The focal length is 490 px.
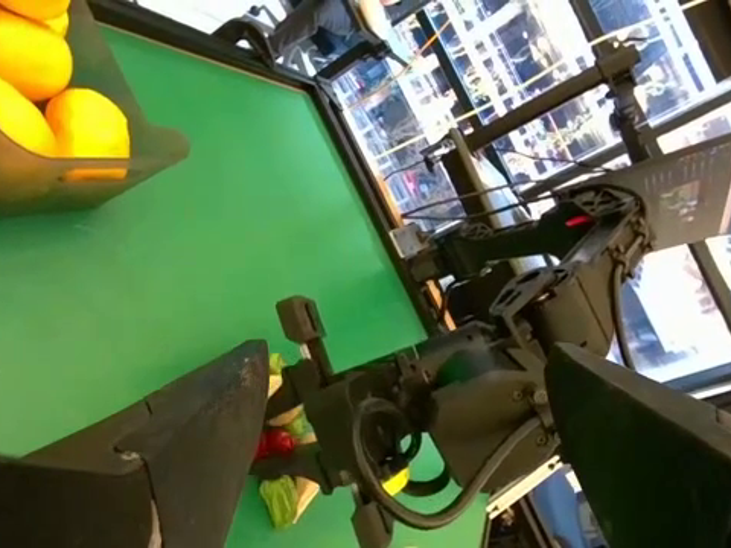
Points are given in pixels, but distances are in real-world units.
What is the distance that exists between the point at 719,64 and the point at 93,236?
10.147 feet

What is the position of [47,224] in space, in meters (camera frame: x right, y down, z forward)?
(-0.203, -0.032, 0.305)

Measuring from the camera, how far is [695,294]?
302.5cm

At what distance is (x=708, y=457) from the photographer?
0.06 metres

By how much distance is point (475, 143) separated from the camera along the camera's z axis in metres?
1.16

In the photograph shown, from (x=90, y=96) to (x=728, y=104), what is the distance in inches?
133.18

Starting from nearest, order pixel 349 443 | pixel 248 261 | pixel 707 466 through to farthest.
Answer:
pixel 707 466, pixel 349 443, pixel 248 261

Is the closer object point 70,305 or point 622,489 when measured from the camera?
point 622,489

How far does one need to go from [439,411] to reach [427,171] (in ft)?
3.39

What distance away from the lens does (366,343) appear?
0.61 metres

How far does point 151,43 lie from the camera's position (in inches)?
19.15

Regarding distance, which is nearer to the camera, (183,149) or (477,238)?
(183,149)

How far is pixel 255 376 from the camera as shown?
9.6cm

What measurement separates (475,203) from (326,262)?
1.869 feet

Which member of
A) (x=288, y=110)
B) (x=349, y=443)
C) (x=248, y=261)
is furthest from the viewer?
(x=288, y=110)

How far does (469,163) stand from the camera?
110.8cm

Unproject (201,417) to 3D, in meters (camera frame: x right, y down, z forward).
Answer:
(-0.025, 0.022, 0.072)

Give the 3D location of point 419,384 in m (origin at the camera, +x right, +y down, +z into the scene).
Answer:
(0.033, 0.069, 0.307)

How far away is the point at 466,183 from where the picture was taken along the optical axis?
1.11 m

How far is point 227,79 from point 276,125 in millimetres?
87

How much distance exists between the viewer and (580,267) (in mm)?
361

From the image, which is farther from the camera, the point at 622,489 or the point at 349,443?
the point at 349,443

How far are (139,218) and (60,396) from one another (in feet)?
0.51
